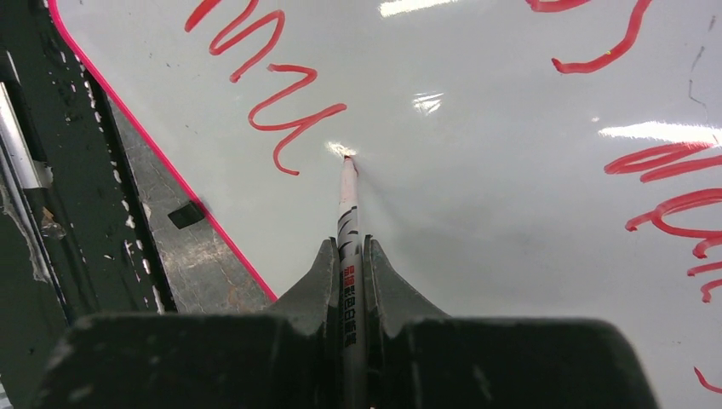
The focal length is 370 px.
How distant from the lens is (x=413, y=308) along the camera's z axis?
0.257ft

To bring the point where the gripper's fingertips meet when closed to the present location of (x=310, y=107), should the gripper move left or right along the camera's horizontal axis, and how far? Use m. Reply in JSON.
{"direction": "left", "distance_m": 0.022}

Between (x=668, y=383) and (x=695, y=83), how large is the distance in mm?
140

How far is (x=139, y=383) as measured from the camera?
3.1cm

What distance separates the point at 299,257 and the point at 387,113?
0.359 ft

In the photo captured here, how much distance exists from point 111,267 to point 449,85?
0.849 feet

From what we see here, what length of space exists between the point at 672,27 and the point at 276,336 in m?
0.150

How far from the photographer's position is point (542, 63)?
0.132 metres

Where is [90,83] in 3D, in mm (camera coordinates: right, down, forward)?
(-180, -82, 245)

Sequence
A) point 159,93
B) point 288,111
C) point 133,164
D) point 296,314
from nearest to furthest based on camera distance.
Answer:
point 296,314, point 288,111, point 159,93, point 133,164

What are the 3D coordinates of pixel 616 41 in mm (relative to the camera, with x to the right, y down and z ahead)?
(86, -55, 122)

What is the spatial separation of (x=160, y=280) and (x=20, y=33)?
0.600 ft

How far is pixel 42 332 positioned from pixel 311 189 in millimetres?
225

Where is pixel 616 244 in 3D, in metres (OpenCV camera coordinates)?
(0.107, 0.016, 0.152)

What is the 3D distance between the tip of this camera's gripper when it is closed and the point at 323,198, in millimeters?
57

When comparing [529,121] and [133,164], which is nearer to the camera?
[529,121]

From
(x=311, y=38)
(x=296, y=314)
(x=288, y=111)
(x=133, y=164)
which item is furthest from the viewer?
(x=133, y=164)

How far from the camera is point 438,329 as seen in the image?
34 millimetres

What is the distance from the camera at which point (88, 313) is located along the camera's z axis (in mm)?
262

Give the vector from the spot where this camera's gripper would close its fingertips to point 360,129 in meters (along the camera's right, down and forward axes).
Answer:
(0.002, -0.052, 0.022)

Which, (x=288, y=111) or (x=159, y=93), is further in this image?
(x=159, y=93)

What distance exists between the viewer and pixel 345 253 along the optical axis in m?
0.121

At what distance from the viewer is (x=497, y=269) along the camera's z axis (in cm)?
17.9

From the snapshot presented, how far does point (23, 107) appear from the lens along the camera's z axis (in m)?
0.239

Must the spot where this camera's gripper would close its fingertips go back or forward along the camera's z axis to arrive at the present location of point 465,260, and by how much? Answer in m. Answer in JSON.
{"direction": "forward", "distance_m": 0.034}

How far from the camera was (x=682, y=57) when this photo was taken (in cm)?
11.8

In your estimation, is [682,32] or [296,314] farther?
[682,32]
